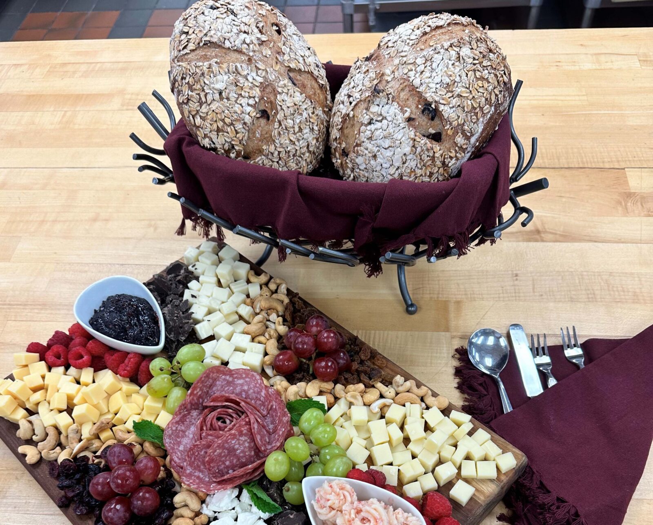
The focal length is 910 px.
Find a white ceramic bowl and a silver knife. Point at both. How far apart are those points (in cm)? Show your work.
White ceramic bowl: at (104, 292), depth ≈ 102.0 cm
Silver knife: at (525, 361), depth ≈ 100.7 cm
Gap across the image ≈ 47.3 cm
Depth gap = 102.0 - 100.7 = 1.3 cm
Distance = √(gap across the image² + depth gap²) = √(47.3² + 1.3²) = 47.3 cm
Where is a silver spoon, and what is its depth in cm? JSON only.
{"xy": [490, 358], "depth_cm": 100.2}
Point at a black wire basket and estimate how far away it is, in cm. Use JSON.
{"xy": [348, 250], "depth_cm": 94.4}
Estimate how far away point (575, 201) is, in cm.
116.3
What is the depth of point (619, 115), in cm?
125.1
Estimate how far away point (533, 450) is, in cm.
93.2
